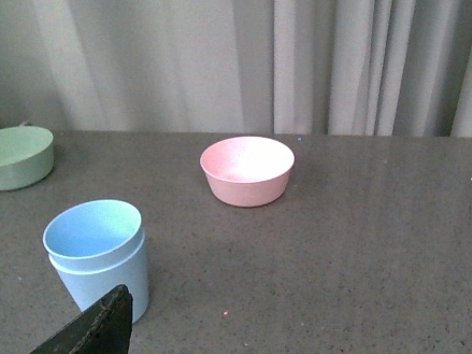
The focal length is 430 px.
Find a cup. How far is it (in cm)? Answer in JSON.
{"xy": [94, 242], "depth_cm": 38.7}
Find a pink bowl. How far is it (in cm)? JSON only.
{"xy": [246, 169], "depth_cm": 60.4}
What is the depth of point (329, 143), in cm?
69.8
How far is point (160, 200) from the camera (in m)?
0.56
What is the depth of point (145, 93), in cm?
71.1
